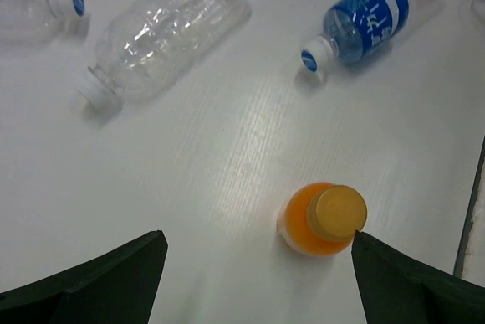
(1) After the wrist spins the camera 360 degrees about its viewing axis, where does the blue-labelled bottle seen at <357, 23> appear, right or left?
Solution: right
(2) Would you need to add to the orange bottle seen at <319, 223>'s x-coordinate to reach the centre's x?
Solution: no
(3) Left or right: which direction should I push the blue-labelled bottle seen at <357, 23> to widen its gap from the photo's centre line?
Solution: right
